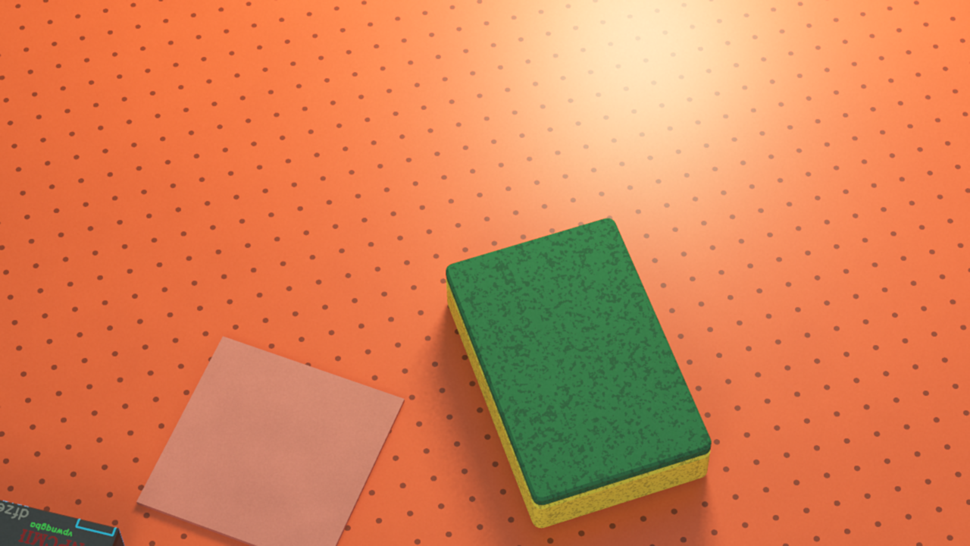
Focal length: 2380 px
what is distance of point x=636, y=223 to the camera
Use m. Roughly is fine.
0.99 meters
what depth is the sponge seen at x=577, y=372 at
Use m. Roughly is fine.
0.92 meters
Distance of the tile seen at x=270, y=450 from the lens? Use m. Roughly is fine.
0.93 meters
distance the tile seen at x=270, y=450 and the sponge seen at x=577, y=372
Use m. Roughly is fine.
0.12 meters
From this vantage point, how far off is point x=389, y=405? Use m. Roughly is fine.
0.94 meters
Please report the distance between the lens and point x=891, y=131. Use m. Roughly is fine.
1.01 meters
Estimate how far from the lens point x=286, y=527 is. Use m. Roughly is fine.
0.91 meters
Guess how far point x=120, y=240 is from the lens. Use m. Roughly is fine.
0.98 meters
